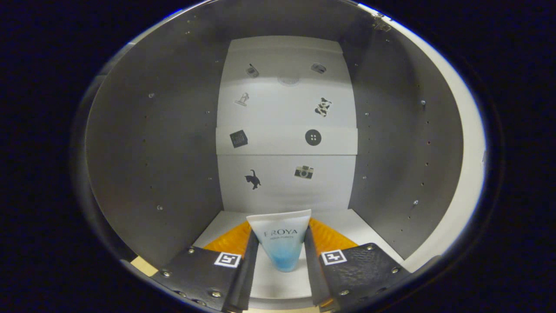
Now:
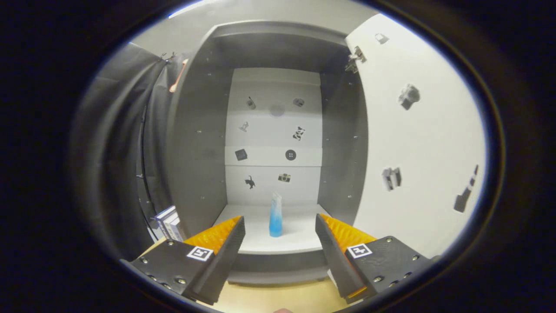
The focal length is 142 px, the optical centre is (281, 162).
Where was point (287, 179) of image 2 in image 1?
[309, 174]
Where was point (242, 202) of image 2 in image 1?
[243, 207]
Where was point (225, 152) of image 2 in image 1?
[216, 137]
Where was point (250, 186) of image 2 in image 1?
[253, 185]
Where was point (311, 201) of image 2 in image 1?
[341, 206]
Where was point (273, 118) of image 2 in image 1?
[284, 87]
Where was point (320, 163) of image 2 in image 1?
[355, 150]
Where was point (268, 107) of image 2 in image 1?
[277, 73]
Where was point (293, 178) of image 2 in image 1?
[317, 173]
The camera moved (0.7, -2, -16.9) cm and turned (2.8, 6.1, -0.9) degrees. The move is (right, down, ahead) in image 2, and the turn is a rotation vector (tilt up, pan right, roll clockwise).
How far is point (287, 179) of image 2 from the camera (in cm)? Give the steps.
Same point in image 1: (309, 174)
Lens distortion: small
Corrected for the turn = (309, 174) rotated by (-2.8, -6.1, 0.9) degrees = (293, 181)
Disparity in x = 293 − 287 = 6 px, too small to triangulate
Depth by eye ≈ 51.1 cm
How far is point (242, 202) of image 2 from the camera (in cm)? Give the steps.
Same point in image 1: (243, 207)
Lens distortion: too large to triangulate
Depth by eye ≈ 49.9 cm
